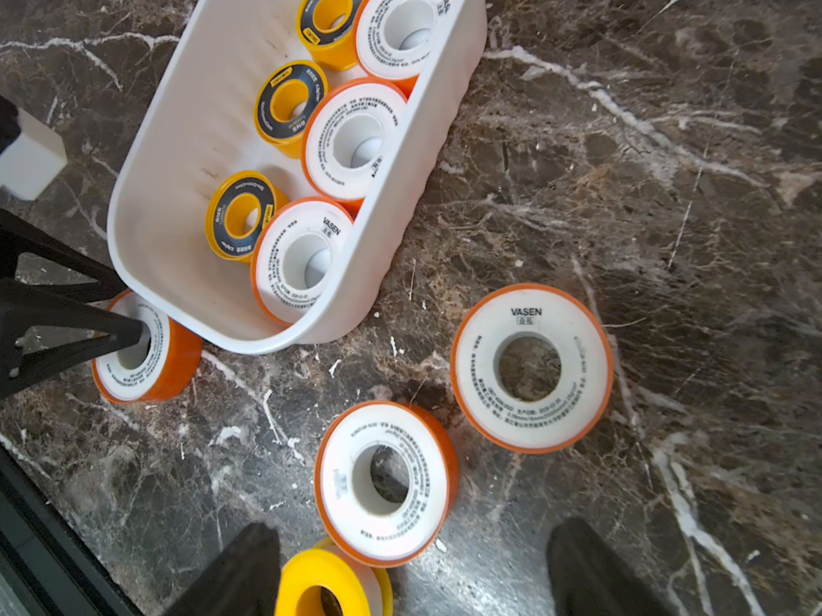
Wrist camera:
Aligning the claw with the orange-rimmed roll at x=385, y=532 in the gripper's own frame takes 0.6 inches left and 3.5 inches down.
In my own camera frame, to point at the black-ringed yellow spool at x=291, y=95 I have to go up.
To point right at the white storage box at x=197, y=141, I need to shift 5.5 inches left and 2.4 inches up.
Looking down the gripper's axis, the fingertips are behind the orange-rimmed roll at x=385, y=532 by 2.7 inches.
